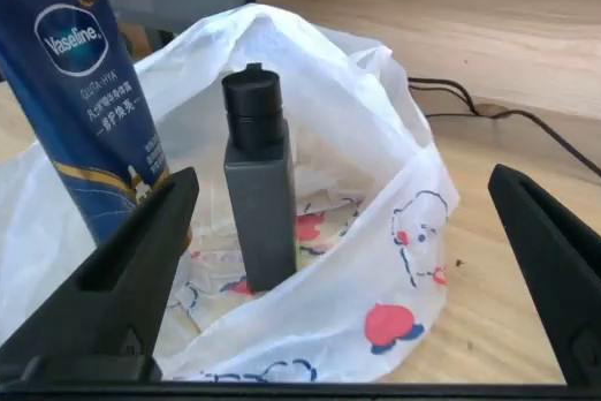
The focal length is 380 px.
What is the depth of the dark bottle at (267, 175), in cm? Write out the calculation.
True size ~ 3.4 cm
Opposite edges: (227, 179), (292, 174)
Size in the image = sqrt((292 - 227)**2 + (179 - 174)**2) = 65 px
Depth = focal length * true size / size in the image = 380 * 3.4 / 65 = 19.9 cm
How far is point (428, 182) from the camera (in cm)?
24.0
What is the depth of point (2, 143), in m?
0.476
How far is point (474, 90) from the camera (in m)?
0.493
